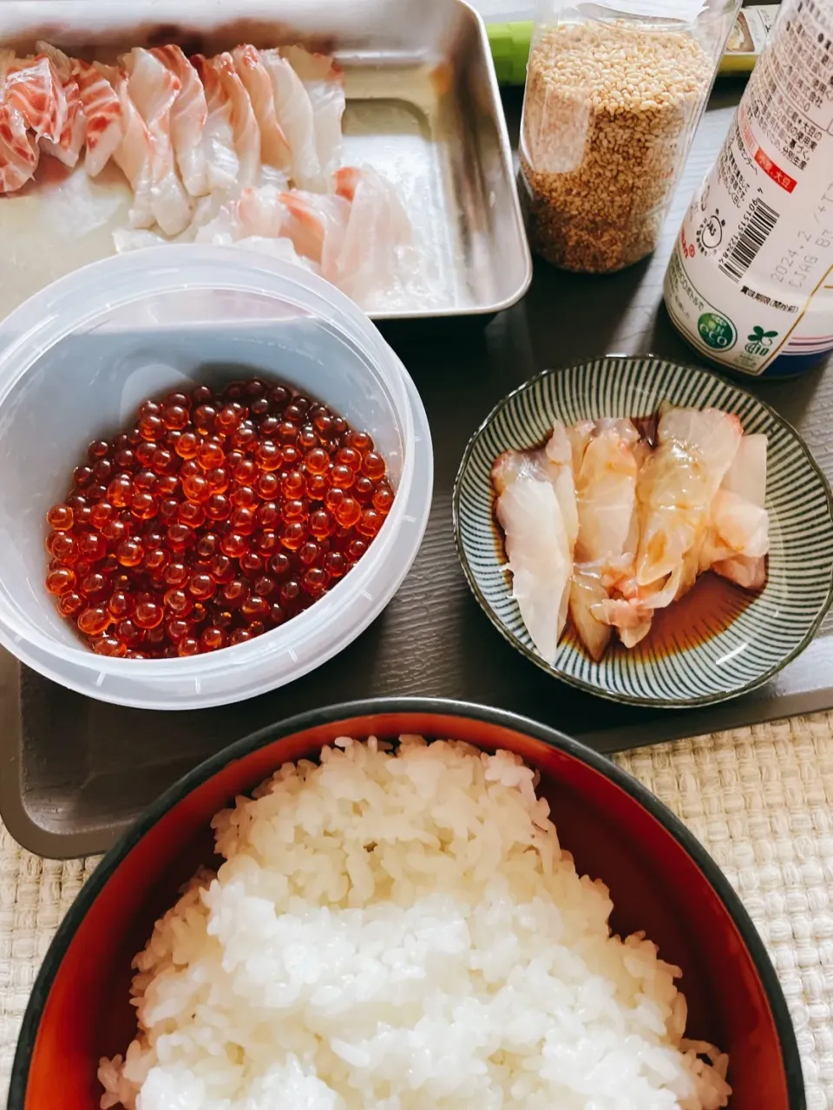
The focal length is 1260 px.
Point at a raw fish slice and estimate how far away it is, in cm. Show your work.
Position in the image: (603, 528)
Edge pixels: (592, 657), (614, 422)
Size in the image = √((614 − 592)² + (657 − 422)²) = 236 px
Real size ≈ 6.0 cm
Depth = focal length × real size / size in the image = 1260 × 6.0 / 236 = 32.0 cm
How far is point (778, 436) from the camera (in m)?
0.328
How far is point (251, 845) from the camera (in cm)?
27.7
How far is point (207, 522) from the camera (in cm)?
31.3
